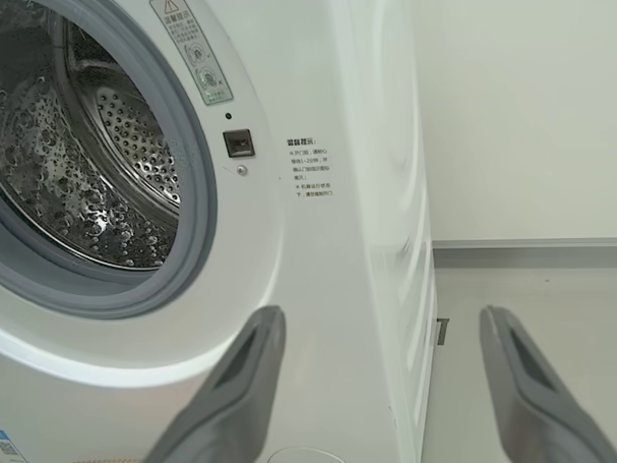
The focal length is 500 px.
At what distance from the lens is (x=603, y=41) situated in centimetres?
84.1

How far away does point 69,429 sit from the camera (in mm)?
623

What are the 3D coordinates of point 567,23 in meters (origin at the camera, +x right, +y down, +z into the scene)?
(0.433, -0.348, 0.849)

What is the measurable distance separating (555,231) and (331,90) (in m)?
0.781

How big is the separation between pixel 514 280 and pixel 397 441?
0.653m

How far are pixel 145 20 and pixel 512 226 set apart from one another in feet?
2.666

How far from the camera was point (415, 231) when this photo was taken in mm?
696

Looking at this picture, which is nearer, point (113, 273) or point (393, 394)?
point (393, 394)

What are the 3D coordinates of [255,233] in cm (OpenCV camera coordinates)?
(-4.8, 0.2, 45.3)

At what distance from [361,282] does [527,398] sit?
34.6cm

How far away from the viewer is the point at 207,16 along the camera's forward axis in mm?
392

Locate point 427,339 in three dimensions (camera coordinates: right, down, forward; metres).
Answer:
(0.190, 0.173, 0.784)

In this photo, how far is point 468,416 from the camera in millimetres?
708

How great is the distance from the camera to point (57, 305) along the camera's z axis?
0.555 meters

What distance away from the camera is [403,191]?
0.594 m

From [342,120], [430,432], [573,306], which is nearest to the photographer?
[342,120]

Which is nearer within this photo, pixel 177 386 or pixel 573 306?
pixel 177 386

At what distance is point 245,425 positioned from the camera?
83mm

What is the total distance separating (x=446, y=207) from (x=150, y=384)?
0.702 metres

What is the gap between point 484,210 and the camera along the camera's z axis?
1.008 m

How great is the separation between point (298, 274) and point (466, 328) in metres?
0.583

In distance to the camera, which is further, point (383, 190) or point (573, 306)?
point (573, 306)

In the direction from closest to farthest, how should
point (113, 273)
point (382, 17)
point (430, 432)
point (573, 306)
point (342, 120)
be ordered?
1. point (342, 120)
2. point (382, 17)
3. point (113, 273)
4. point (430, 432)
5. point (573, 306)
